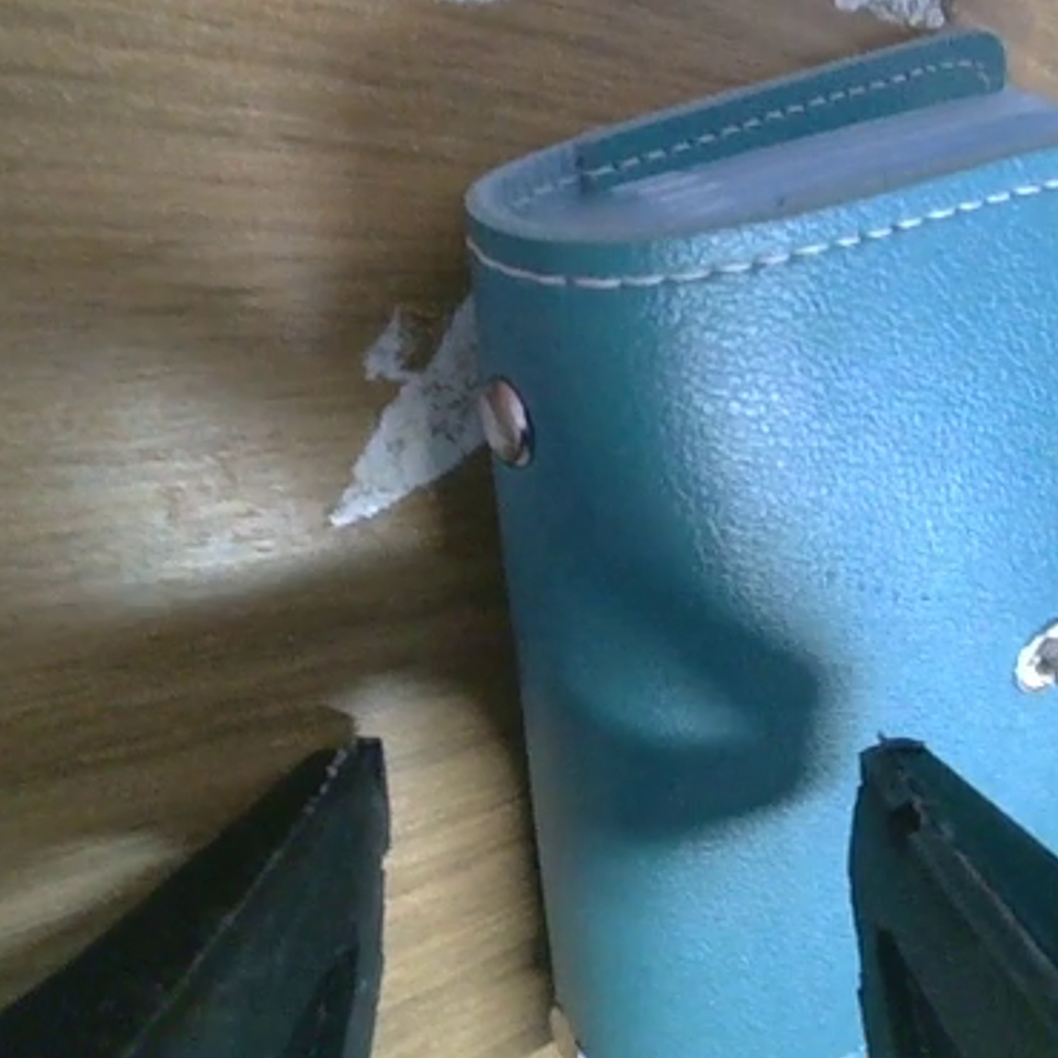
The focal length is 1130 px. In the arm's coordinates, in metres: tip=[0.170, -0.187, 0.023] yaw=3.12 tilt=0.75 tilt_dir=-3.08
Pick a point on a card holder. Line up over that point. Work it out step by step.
Card holder: pixel (856, 436)
Spot straight below the gripper: (616, 814)
Error right in the picture ≈ 0.015 m
Error up in the picture ≈ 0.034 m
Picture right, in the arm's axes = (cos(yaw), sin(yaw)) = (cos(3.12), sin(3.12)) = (-1.000, 0.022)
Picture up, in the arm's axes = (-sin(yaw), cos(yaw)) = (-0.022, -1.000)
Move = error right × picture right + error up × picture up = 0.015 × (-1.000, 0.022) + 0.034 × (-0.022, -1.000) = (-0.016, -0.034) m
Goal = tip + move = (0.170, -0.187) + (-0.016, -0.034) = (0.154, -0.221) m
Distance to move = √((-0.016)² + (-0.034)²) = 0.038 m
Lined up to begin with (within 0.02 m)? 0.038 ≥ 0.02, so no
